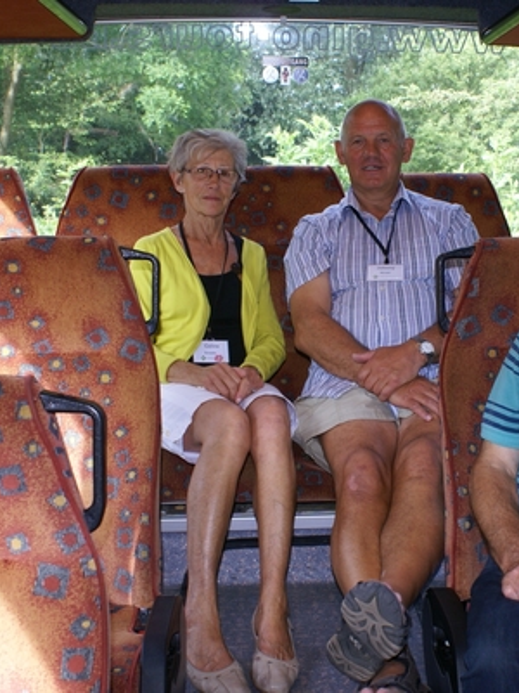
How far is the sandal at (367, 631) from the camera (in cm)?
144.1
